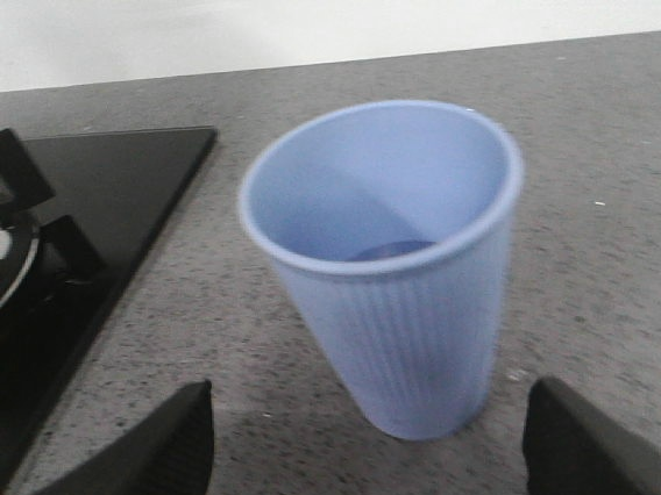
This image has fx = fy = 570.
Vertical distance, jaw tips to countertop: 10 cm
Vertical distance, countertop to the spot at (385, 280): 10 cm
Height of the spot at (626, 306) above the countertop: 0 cm
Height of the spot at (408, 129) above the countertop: 10 cm
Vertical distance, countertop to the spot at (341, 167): 9 cm
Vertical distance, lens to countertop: 20 cm
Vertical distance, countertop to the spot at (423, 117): 10 cm
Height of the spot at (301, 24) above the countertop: 3 cm
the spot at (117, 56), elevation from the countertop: 2 cm
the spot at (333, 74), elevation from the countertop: 0 cm
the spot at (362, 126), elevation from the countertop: 10 cm
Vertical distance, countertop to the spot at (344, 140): 10 cm
